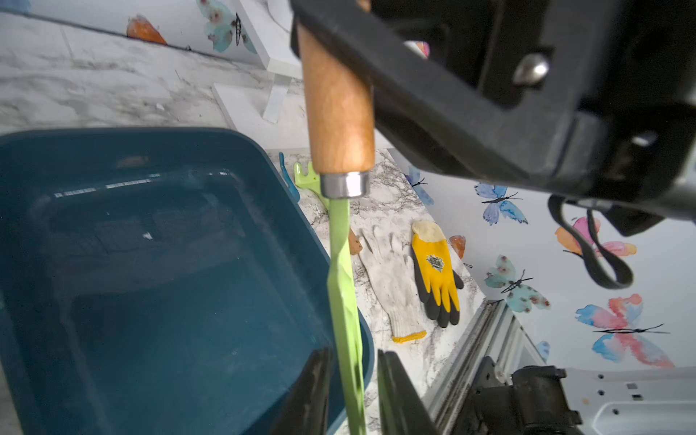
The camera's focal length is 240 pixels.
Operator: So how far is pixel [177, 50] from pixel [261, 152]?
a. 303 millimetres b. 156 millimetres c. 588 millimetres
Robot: a
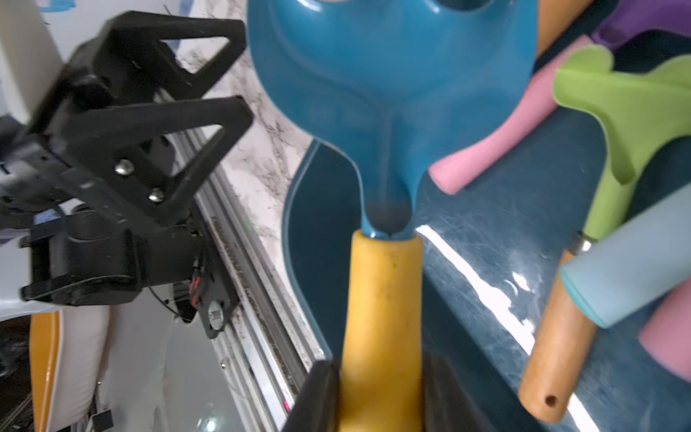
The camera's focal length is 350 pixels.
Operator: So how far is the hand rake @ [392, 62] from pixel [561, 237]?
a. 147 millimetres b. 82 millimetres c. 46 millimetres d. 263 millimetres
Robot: a
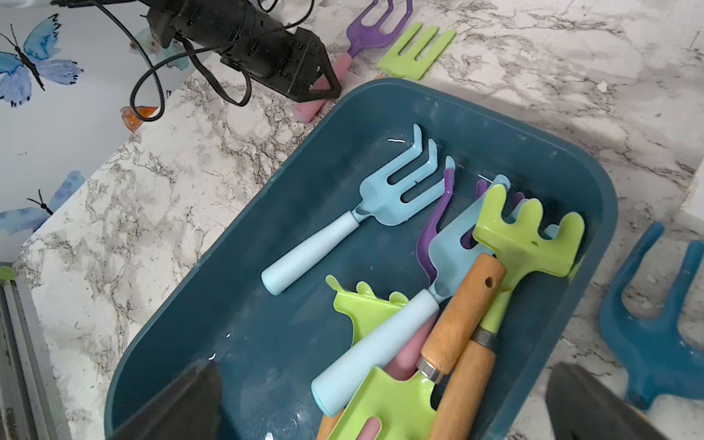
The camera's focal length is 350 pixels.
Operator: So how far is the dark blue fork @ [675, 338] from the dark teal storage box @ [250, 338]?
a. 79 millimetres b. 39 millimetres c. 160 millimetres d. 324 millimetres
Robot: d
